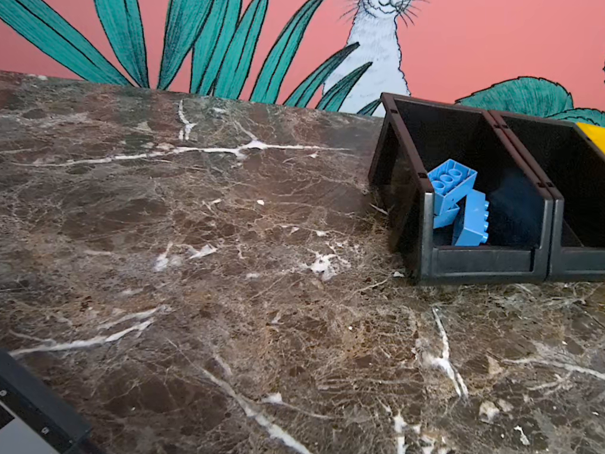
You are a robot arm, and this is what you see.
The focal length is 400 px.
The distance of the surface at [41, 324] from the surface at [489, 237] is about 0.353 m.
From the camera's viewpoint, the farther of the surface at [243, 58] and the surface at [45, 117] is the surface at [243, 58].
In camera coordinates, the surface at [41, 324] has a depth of 0.269 m.
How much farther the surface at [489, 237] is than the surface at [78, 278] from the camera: 0.075 m.
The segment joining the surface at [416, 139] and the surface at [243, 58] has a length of 0.228 m.
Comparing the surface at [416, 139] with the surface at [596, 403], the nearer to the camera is the surface at [596, 403].
